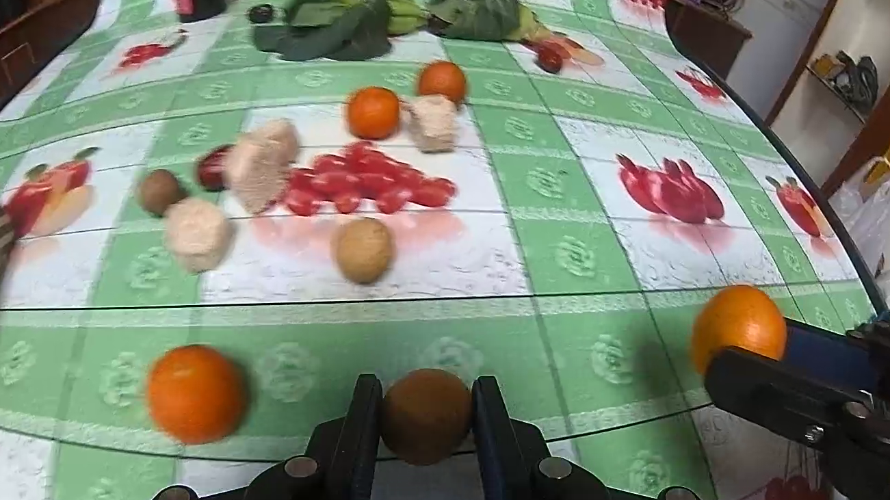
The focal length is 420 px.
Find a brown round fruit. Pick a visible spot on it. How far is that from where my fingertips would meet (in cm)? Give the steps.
Where the fingertips would meet: pixel (424, 399), depth ≈ 13.1 cm
Brown round fruit: pixel (365, 250), depth ≈ 15.2 cm
Ahead = object depth - fingertip depth = 15.2 - 13.1 = 2.1 cm
Right of the fingertips ≈ -2.1 cm
Down from the fingertips ≈ -4.9 cm
Total distance = sqrt(ahead^2 + right^2 + down^2) = sqrt(2.1^2 + (-2.1)^2 + (-4.9)^2) = 5.7 cm
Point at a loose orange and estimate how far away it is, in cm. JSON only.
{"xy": [195, 394], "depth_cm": 10.8}
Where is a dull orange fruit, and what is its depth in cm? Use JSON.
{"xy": [427, 414], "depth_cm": 10.9}
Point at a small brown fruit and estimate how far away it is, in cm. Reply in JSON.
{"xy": [160, 190], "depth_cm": 16.3}
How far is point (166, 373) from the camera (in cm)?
10.8
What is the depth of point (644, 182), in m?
0.232
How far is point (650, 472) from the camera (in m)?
0.131
